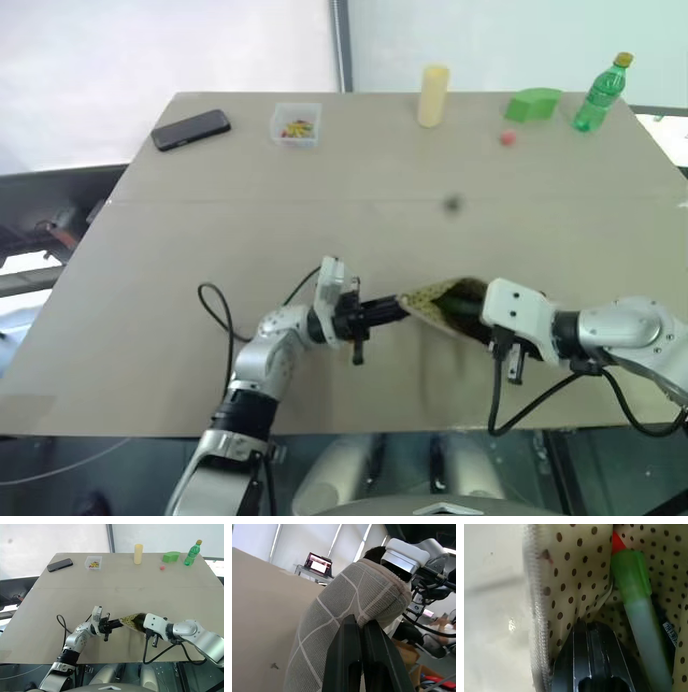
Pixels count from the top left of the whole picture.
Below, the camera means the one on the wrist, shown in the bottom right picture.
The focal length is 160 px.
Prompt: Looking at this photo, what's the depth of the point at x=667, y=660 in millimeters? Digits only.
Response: 91

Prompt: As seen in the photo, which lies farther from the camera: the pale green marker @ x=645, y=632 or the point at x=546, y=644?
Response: pale green marker @ x=645, y=632

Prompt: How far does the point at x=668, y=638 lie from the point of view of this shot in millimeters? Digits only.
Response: 95

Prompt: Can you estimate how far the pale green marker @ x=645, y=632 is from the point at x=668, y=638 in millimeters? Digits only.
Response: 16

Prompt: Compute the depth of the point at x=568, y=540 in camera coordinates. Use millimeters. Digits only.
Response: 64

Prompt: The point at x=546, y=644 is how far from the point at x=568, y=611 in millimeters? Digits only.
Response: 18

